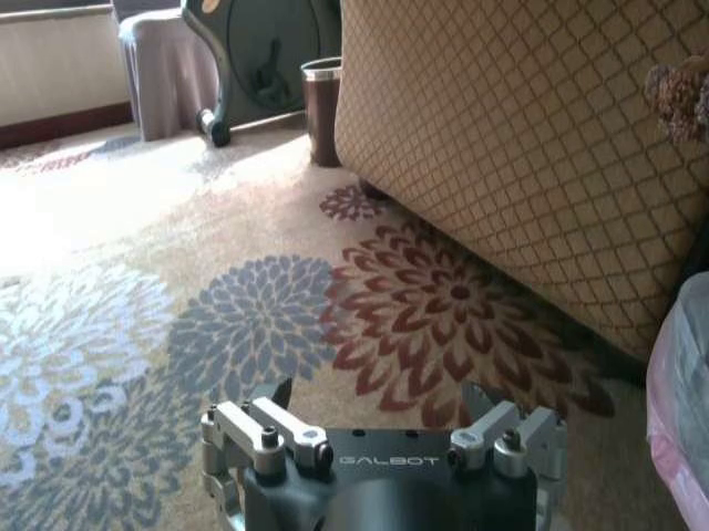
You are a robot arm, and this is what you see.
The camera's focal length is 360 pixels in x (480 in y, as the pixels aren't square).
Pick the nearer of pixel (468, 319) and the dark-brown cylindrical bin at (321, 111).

It looks like pixel (468, 319) is nearer.

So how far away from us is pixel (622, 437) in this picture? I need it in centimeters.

It's roughly 46.9 cm from the lens.

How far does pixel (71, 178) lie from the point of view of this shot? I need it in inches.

Roughly 57.4 in.

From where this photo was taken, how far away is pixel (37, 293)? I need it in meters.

Somewhere near 0.848 m.

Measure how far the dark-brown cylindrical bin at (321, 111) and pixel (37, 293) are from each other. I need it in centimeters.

Just about 86.4 cm.

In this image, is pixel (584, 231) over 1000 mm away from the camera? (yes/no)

no

